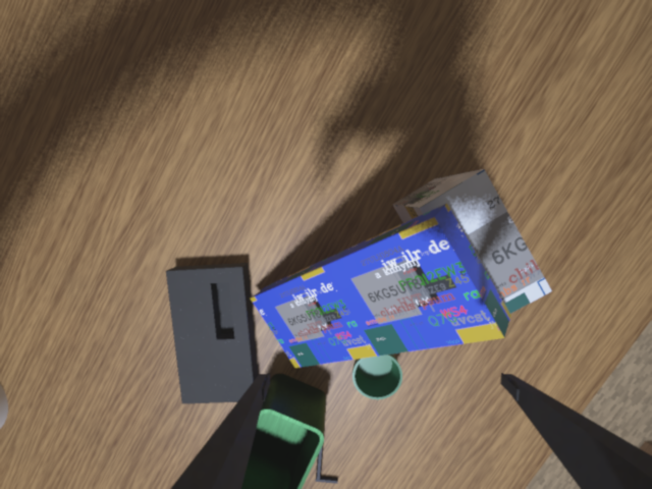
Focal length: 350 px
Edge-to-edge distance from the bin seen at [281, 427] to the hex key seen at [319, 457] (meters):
0.005
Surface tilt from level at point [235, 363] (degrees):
0
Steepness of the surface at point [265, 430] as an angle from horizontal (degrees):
0
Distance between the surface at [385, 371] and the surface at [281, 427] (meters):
0.129
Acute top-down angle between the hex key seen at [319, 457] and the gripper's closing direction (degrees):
86
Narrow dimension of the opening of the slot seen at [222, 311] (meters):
0.018
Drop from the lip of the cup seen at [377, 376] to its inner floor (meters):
0.025
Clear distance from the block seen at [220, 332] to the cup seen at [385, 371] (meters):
0.100
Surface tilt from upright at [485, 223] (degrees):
90
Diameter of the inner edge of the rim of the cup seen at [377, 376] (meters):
0.043
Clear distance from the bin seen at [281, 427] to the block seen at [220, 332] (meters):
0.006
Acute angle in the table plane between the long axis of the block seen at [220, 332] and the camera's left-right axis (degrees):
86
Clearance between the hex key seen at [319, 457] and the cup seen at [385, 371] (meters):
0.071
